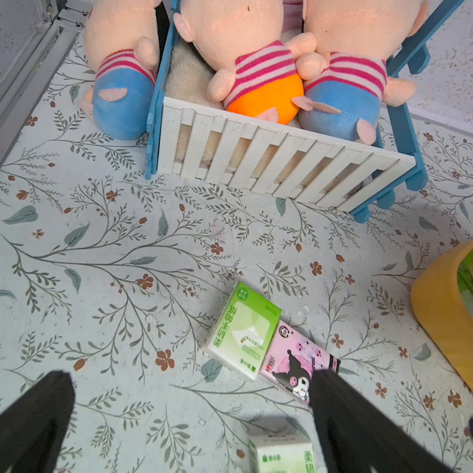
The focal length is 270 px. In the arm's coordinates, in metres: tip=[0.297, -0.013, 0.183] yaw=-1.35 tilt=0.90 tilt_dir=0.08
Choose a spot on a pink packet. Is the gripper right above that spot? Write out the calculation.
Pink packet: pixel (296, 357)
Spot straight below the gripper: (166, 369)
Offset right in the picture ≈ 0.122 m
Offset up in the picture ≈ 0.010 m
Picture right, in the arm's axes = (cos(yaw), sin(yaw)) = (cos(-1.35), sin(-1.35)) = (0.219, -0.976)
Picture up, in the arm's axes = (-sin(yaw), cos(yaw)) = (0.976, 0.219)
Move = offset right × picture right + offset up × picture up = 0.122 × (0.219, -0.976) + 0.010 × (0.976, 0.219) = (0.036, -0.117) m
Goal = tip + move = (0.297, -0.013) + (0.036, -0.117) = (0.333, -0.130) m
Length of the move = √(0.036² + (-0.117)²) = 0.122 m
Lined up (within 0.02 m)? 0.122 ≥ 0.02, so no
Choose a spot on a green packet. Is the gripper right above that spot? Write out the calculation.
Green packet: pixel (244, 329)
Spot straight below the gripper: (166, 369)
Offset right in the picture ≈ 0.071 m
Offset up in the picture ≈ 0.033 m
Picture right, in the arm's axes = (cos(yaw), sin(yaw)) = (cos(-1.35), sin(-1.35)) = (0.219, -0.976)
Picture up, in the arm's axes = (-sin(yaw), cos(yaw)) = (0.976, 0.219)
Move = offset right × picture right + offset up × picture up = 0.071 × (0.219, -0.976) + 0.033 × (0.976, 0.219) = (0.048, -0.062) m
Goal = tip + move = (0.297, -0.013) + (0.048, -0.062) = (0.345, -0.075) m
Length of the move = √(0.048² + (-0.062)²) = 0.078 m
Lined up (within 0.02 m)? 0.078 ≥ 0.02, so no
